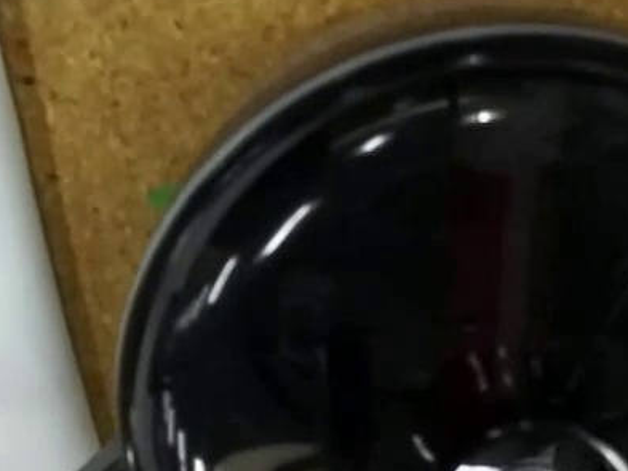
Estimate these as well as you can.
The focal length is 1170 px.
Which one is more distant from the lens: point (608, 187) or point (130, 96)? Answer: point (130, 96)
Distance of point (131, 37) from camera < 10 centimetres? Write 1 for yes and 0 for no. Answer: 0
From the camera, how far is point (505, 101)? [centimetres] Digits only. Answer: 16.2
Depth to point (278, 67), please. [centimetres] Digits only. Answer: 22.8
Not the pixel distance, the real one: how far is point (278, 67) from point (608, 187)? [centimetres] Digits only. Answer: 8.6
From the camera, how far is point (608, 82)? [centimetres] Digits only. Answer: 16.2
